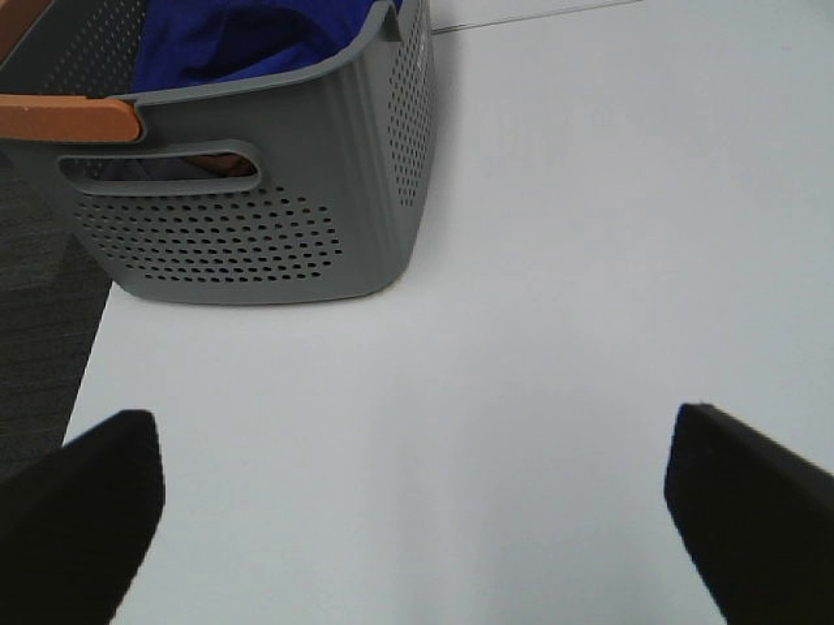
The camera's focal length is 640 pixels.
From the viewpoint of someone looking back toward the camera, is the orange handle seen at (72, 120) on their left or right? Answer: right
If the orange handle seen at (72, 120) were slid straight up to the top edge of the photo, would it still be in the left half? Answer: yes
